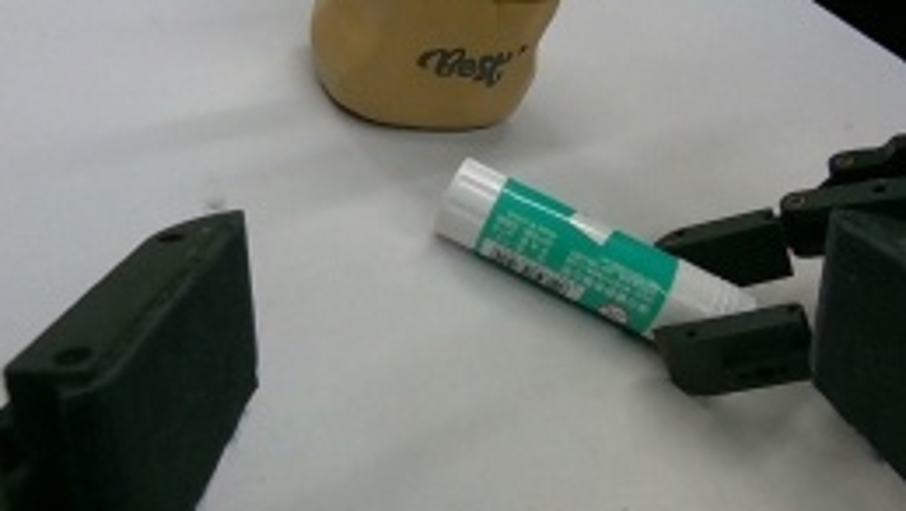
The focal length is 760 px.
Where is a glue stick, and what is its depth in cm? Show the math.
Pixel: (603, 267)
Endpoints: (574, 302), (610, 230)
Apparent span = √((610 − 574)² + (302 − 230)²) = 80 px
True span ≈ 2.4 cm
Distance = focal length × true span / apparent span = 760 × 2.4 / 80 = 22.8 cm
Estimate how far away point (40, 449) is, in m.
0.07
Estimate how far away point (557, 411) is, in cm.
20.3
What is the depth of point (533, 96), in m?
0.33
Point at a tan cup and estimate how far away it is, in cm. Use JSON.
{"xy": [435, 8], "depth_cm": 24.1}
